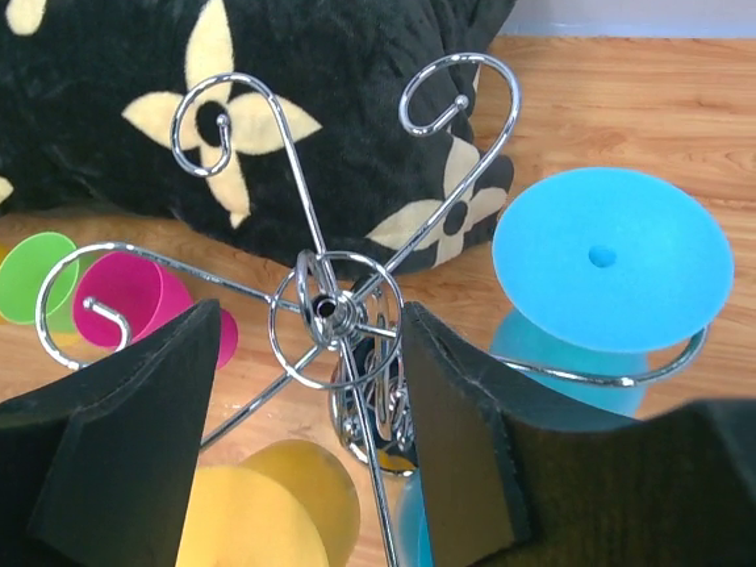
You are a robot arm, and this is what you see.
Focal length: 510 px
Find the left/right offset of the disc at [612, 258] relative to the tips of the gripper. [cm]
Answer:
10.6 centimetres to the right.
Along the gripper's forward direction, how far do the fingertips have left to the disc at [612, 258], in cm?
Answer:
Roughly 3.2 centimetres.
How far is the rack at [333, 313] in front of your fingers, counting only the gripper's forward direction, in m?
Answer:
Roughly 0.028 metres.
